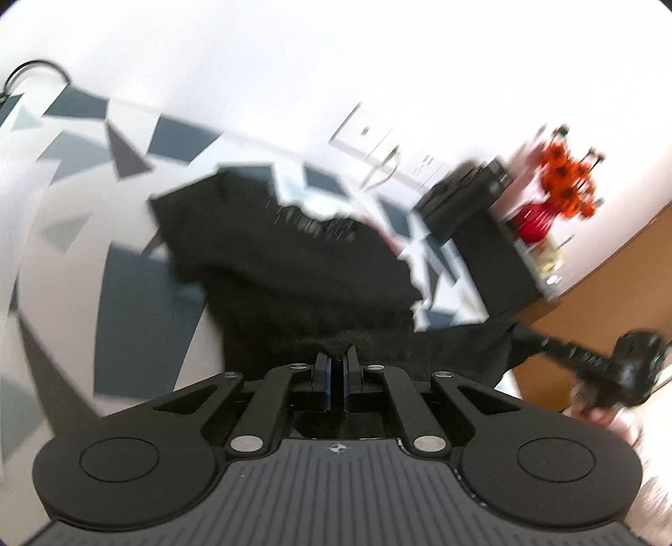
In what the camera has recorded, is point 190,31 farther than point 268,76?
No

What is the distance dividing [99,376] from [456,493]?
0.244m

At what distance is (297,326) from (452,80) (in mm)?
506

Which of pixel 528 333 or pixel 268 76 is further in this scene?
pixel 268 76

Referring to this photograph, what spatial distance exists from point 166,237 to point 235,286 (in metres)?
0.090

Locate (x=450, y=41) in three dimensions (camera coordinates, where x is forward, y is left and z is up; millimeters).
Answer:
(396, -193, 402)

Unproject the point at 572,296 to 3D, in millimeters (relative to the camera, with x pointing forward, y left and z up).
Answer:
(1757, -1656, -135)

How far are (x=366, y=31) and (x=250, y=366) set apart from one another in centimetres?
48.0

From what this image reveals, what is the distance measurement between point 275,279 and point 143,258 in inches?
5.40

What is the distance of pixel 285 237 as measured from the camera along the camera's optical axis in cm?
37.4

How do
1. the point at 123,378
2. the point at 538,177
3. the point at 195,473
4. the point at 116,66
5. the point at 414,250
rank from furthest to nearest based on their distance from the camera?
the point at 538,177
the point at 414,250
the point at 116,66
the point at 123,378
the point at 195,473

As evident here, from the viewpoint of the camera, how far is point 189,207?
0.992 ft

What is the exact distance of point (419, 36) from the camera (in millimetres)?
385

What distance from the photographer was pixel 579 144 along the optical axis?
653mm

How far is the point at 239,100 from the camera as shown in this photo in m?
0.419

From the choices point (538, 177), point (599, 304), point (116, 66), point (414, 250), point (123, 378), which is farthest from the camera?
point (599, 304)

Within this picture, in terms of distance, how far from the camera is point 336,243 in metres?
0.434

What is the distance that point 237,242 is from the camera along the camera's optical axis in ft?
0.994

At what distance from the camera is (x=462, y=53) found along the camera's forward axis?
0.419 meters

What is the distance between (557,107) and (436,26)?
0.416 m

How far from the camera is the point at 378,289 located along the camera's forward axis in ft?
1.388

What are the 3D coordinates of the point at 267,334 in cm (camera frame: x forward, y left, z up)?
(28.8, 6.6, -5.4)

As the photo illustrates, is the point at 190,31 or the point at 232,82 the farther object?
the point at 232,82
